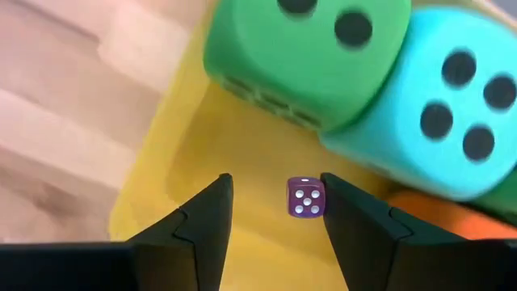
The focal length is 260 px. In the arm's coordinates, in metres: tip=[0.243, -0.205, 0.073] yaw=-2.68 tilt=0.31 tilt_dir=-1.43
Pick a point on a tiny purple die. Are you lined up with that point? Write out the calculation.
Tiny purple die: pixel (306, 198)
Going straight down, the gripper lands at: (282, 189)
Error right in the image: about 0.007 m
Error up in the image: about -0.001 m
Image right, in the arm's axes = (cos(yaw), sin(yaw)) = (cos(-2.68), sin(-2.68)) = (-0.895, -0.445)
Image up, in the arm's axes = (-sin(yaw), cos(yaw)) = (0.445, -0.895)
Move = error right * image right + error up * image up = 0.007 * (-0.895, -0.445) + (-0.001) * (0.445, -0.895) = (-0.007, -0.002) m
New position = tip + move = (0.243, -0.205) + (-0.007, -0.002) = (0.236, -0.207) m
Length of the move = sqrt((-0.007)^2 + (-0.002)^2) = 0.007 m
Lined up (within 0.02 m)? 0.007 < 0.02, so yes
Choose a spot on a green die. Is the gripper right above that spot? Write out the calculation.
Green die: pixel (307, 56)
Going straight down, the gripper lands at: (282, 189)
Error right in the image: about 0.010 m
Error up in the image: about 0.054 m
Image right, in the arm's axes = (cos(yaw), sin(yaw)) = (cos(-2.68), sin(-2.68)) = (-0.895, -0.445)
Image up, in the arm's axes = (-sin(yaw), cos(yaw)) = (0.445, -0.895)
Move = error right * image right + error up * image up = 0.010 * (-0.895, -0.445) + 0.054 * (0.445, -0.895) = (0.015, -0.053) m
New position = tip + move = (0.243, -0.205) + (0.015, -0.053) = (0.258, -0.258) m
Length of the move = sqrt(0.015^2 + (-0.053)^2) = 0.055 m
Lined up (within 0.02 m)? 0.055 >= 0.02, so no
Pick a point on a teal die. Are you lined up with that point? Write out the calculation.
Teal die: pixel (436, 114)
Going straight down, the gripper lands at: (282, 189)
Error right in the image: about 0.071 m
Error up in the image: about 0.031 m
Image right, in the arm's axes = (cos(yaw), sin(yaw)) = (cos(-2.68), sin(-2.68)) = (-0.895, -0.445)
Image up, in the arm's axes = (-sin(yaw), cos(yaw)) = (0.445, -0.895)
Move = error right * image right + error up * image up = 0.071 * (-0.895, -0.445) + 0.031 * (0.445, -0.895) = (-0.050, -0.059) m
New position = tip + move = (0.243, -0.205) + (-0.050, -0.059) = (0.193, -0.264) m
Length of the move = sqrt((-0.050)^2 + (-0.059)^2) = 0.077 m
Lined up (within 0.02 m)? 0.077 >= 0.02, so no
